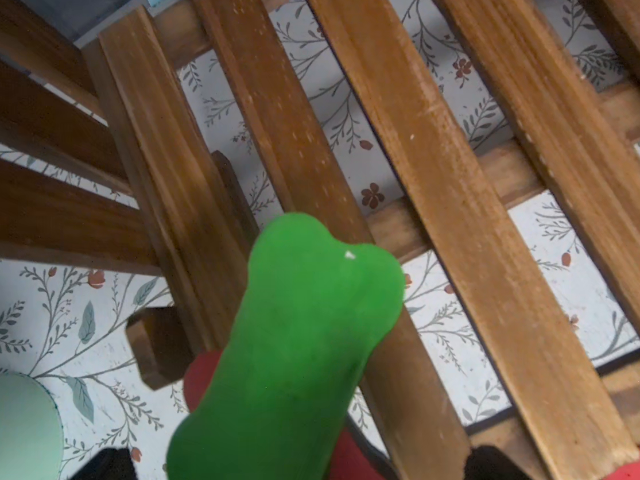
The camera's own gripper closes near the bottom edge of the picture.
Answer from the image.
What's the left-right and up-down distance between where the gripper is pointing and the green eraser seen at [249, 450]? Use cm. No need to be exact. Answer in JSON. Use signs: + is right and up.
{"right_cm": -1, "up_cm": 1}
